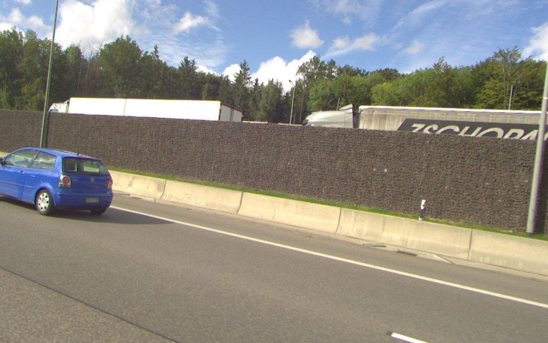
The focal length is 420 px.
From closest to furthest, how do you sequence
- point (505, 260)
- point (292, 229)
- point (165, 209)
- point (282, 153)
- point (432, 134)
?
point (505, 260) < point (292, 229) < point (165, 209) < point (432, 134) < point (282, 153)

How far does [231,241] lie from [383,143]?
8963mm

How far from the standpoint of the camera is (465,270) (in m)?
9.81

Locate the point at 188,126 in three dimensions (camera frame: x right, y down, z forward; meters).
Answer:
(-4.27, -2.13, 20.32)

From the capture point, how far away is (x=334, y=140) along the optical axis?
16938mm

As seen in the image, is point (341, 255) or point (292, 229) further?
point (292, 229)

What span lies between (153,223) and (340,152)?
893cm

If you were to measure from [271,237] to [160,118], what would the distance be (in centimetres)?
1757

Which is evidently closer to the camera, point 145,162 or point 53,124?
point 145,162

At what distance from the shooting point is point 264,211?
1384cm

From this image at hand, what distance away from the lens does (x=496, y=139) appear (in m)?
14.4

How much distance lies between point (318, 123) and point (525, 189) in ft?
30.9

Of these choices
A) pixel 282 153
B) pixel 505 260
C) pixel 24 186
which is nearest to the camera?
pixel 24 186

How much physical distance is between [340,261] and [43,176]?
6668mm

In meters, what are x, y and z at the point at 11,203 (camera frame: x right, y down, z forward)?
(-6.25, 0.72, 9.47)

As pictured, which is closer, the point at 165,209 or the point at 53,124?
the point at 165,209

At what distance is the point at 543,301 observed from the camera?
25.0ft

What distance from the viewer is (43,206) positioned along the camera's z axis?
8.83 metres

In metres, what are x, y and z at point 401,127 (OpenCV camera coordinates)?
(5.61, -1.87, 19.01)

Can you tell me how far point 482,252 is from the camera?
11.0m

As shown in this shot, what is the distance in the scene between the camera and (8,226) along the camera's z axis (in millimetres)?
7095

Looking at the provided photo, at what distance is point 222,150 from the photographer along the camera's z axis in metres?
19.3

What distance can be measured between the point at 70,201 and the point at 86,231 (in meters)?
1.17
